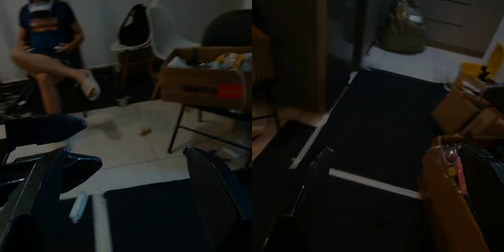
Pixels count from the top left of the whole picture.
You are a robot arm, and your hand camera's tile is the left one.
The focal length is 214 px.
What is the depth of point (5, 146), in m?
0.174
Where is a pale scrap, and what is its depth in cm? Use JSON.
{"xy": [79, 207], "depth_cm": 100.4}
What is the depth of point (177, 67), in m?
0.913
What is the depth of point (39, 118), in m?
0.177
